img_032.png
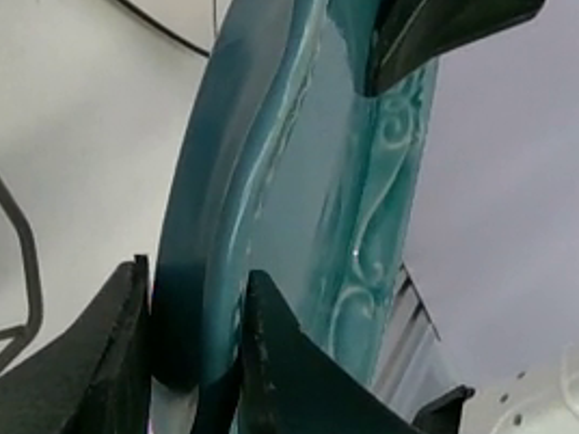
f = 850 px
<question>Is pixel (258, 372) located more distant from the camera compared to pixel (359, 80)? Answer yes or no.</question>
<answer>no</answer>
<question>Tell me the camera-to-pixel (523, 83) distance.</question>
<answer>733 millimeters</answer>
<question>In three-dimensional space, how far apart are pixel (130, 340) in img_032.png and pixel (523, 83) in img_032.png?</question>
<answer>677 millimeters</answer>
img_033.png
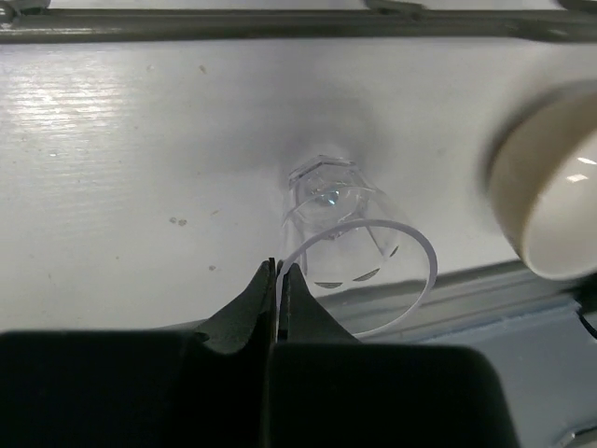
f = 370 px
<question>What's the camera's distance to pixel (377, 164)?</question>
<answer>221 millimeters</answer>
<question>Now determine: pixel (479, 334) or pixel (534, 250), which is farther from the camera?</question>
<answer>pixel (479, 334)</answer>
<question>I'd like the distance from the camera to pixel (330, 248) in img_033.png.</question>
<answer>177 millimeters</answer>
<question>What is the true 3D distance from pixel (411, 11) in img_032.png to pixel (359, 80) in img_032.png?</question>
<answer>24 millimeters</answer>
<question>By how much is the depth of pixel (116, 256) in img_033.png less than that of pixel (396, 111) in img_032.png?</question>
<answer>57 millimeters</answer>
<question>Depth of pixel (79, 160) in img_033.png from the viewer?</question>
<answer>174 millimeters</answer>
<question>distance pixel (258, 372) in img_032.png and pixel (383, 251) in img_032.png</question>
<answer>182 millimeters</answer>
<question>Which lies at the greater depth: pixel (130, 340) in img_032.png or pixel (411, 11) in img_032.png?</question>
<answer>pixel (411, 11) in img_032.png</answer>
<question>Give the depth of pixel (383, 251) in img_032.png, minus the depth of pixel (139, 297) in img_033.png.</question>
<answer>45 millimeters</answer>
